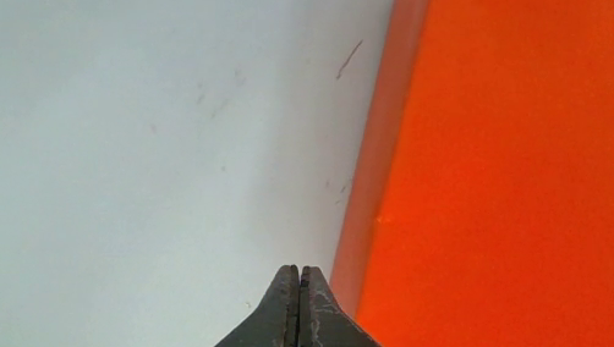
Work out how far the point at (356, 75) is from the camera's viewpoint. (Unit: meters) 0.293 meters.
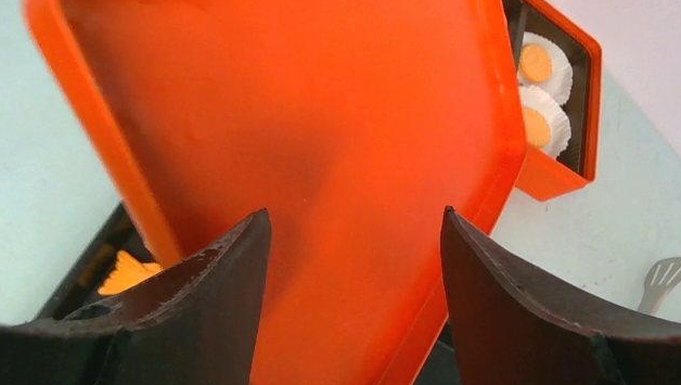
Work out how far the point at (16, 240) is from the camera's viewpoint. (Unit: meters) 0.285 meters.
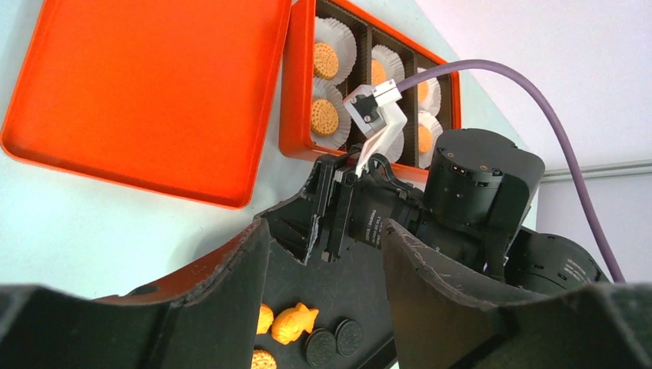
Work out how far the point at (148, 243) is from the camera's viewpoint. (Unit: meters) 0.301 meters.
